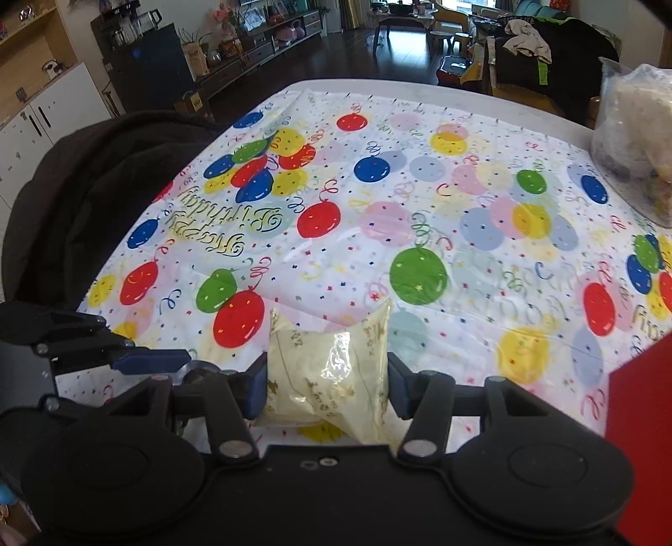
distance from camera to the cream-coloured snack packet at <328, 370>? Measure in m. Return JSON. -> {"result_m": 0.118}
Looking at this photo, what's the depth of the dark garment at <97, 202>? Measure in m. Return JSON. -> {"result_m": 0.339}
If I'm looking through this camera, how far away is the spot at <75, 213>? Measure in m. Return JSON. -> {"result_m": 0.321}
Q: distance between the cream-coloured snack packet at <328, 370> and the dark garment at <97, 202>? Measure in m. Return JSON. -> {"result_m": 0.423}
